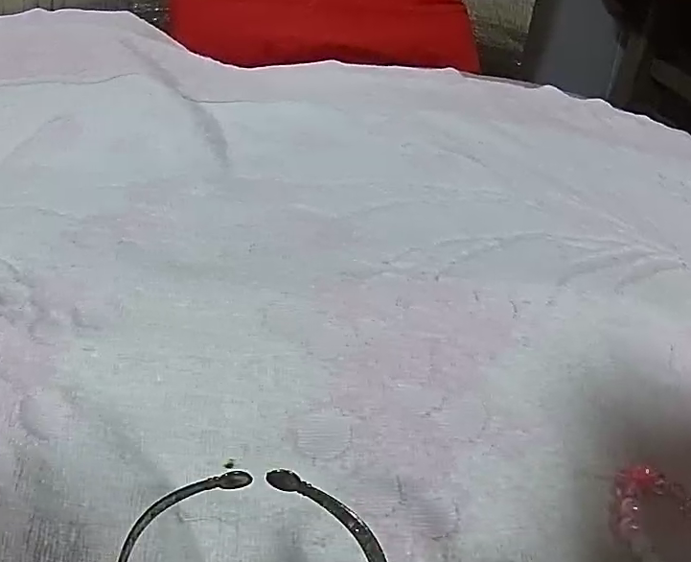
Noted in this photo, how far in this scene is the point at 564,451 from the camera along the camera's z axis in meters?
0.193

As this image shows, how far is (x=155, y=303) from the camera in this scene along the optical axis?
23.4 centimetres

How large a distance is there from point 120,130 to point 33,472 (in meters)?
0.284

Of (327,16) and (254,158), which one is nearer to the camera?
(254,158)

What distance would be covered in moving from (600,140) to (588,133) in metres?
0.015

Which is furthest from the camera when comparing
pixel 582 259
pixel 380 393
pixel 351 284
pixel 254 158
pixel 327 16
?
pixel 327 16

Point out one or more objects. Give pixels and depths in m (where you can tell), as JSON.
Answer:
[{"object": "pale pink bead bracelet", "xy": [663, 534]}, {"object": "white towel", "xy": [213, 285], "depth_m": 0.245}, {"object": "silver open bangle", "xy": [371, 544]}]

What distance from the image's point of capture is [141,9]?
0.837 meters

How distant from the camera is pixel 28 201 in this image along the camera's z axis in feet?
1.030

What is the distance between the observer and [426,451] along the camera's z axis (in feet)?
0.620

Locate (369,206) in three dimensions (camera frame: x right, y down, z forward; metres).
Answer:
(0.013, -0.040, 0.312)

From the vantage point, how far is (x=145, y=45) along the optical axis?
48.2cm

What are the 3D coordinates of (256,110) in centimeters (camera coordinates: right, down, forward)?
(-6.2, -13.1, 43.3)

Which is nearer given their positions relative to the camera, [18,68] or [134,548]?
[134,548]

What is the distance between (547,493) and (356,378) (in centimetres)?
7.9

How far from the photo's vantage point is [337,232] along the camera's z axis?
11.30 inches

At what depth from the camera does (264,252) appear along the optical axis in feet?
0.876

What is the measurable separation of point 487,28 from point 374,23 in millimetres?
350
